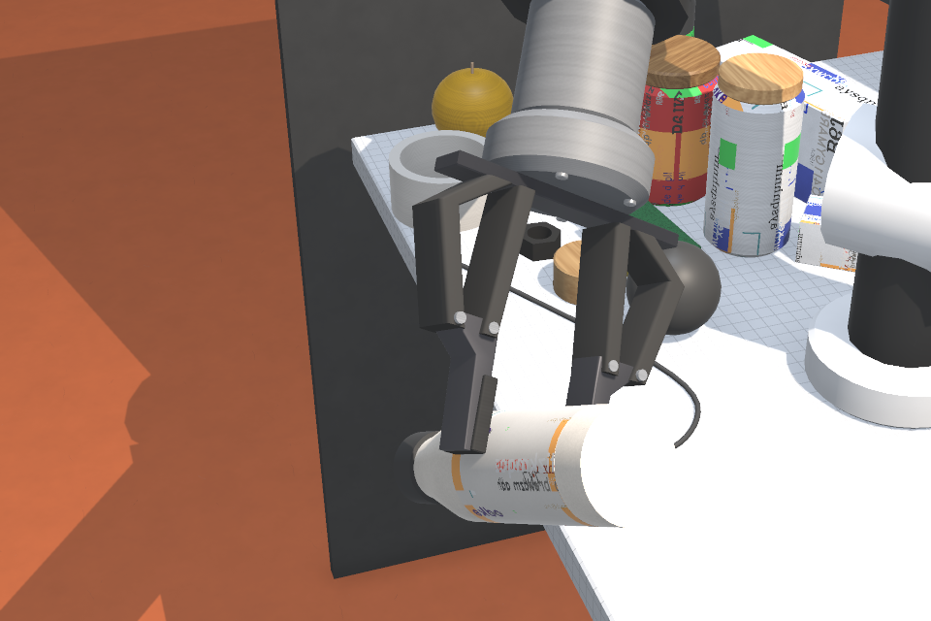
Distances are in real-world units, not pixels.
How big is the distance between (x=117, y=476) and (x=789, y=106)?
4.709ft

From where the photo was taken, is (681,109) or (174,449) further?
(174,449)

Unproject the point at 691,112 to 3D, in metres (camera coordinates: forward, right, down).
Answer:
(1.280, 0.187, -0.164)

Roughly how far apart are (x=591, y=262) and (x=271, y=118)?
8.963ft

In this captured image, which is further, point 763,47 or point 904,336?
point 763,47

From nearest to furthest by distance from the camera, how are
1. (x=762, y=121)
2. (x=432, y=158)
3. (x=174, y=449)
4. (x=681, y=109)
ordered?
(x=762, y=121) < (x=681, y=109) < (x=432, y=158) < (x=174, y=449)

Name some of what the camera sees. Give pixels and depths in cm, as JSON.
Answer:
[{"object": "jar", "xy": [679, 117], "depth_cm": 128.1}, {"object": "nut", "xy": [540, 241], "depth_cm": 126.2}]

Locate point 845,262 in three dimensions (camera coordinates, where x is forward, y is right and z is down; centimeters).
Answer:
(124.1, 30.4, -3.8)

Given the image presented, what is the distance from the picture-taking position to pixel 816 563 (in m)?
0.970

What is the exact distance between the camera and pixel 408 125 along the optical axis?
1790 millimetres

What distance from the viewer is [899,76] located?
96.7 centimetres

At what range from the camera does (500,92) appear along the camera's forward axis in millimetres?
1395

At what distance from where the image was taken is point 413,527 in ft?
6.993

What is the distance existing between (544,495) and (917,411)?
0.592m

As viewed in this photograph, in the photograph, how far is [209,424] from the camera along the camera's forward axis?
95.66 inches

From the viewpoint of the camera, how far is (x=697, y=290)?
1134mm

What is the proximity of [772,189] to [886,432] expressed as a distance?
23.9 centimetres

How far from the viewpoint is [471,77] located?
4.579 feet
